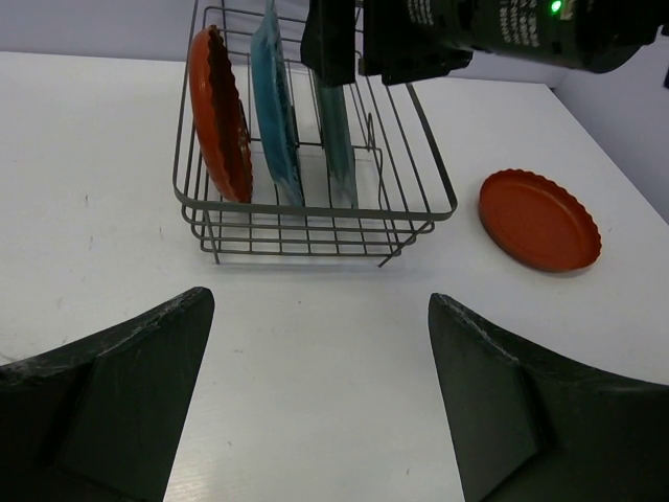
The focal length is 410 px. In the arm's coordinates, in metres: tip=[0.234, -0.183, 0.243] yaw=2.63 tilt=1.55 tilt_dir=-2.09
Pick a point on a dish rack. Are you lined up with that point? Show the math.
Dish rack: pixel (408, 194)
Where the gripper would land, going straight down: (254, 447)
Gap right in the picture ≈ 0.159 m
Gap up in the picture ≈ 0.314 m
Picture right, in the arm's axes = (cos(yaw), sin(yaw)) = (cos(2.63), sin(2.63)) = (-0.872, 0.490)
Picture up, in the arm's axes = (-sin(yaw), cos(yaw)) = (-0.490, -0.872)
Move = gap right * picture right + gap up * picture up = 0.159 * (-0.872, 0.490) + 0.314 * (-0.490, -0.872) = (-0.293, -0.196) m
Goal = tip + move = (0.234, -0.183) + (-0.293, -0.196) = (-0.059, -0.379) m
Distance to move = sqrt((-0.293)^2 + (-0.196)^2) = 0.353 m
Lined up (within 0.02 m)? 0.353 >= 0.02, so no
